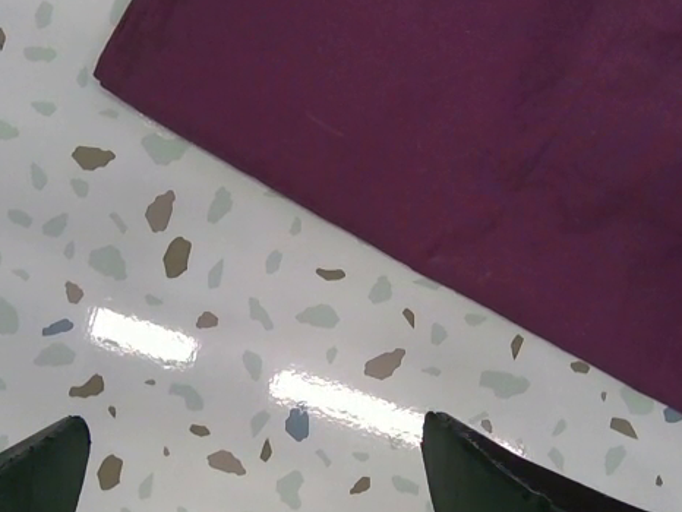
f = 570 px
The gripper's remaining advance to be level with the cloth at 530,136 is 16.0 centimeters.
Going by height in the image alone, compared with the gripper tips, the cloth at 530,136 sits higher.
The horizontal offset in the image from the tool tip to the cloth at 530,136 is 12.2 centimeters to the right.
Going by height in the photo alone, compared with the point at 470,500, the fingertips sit higher.
